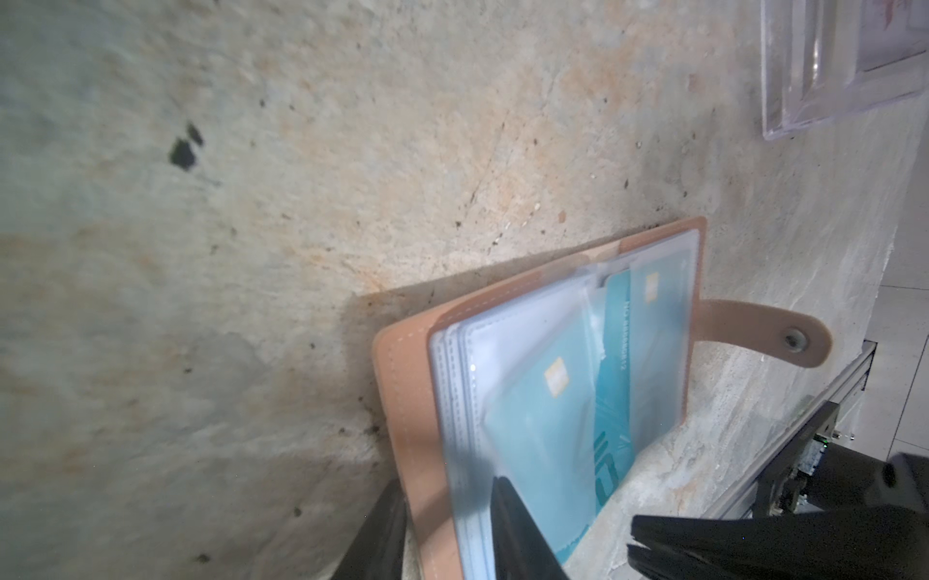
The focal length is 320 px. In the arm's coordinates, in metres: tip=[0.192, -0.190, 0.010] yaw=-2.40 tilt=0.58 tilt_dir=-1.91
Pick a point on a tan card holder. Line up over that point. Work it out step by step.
Tan card holder: pixel (788, 335)
Spot straight below the gripper: (441, 490)
Gap right in the picture ≈ 0.145 m
Gap up in the picture ≈ 0.033 m
Picture right, in the arm's axes = (cos(yaw), sin(yaw)) = (cos(-2.40), sin(-2.40)) = (-0.737, -0.675)
Picture up, in the arm's axes = (-sin(yaw), cos(yaw)) = (0.675, -0.737)
Move = gap right * picture right + gap up * picture up = 0.145 * (-0.737, -0.675) + 0.033 * (0.675, -0.737) = (-0.085, -0.122) m
Goal = tip + move = (0.192, -0.190) + (-0.085, -0.122) = (0.107, -0.312) m
Length of the move = sqrt((-0.085)^2 + (-0.122)^2) = 0.149 m
Already lined up (within 0.02 m)? 0.149 >= 0.02, so no
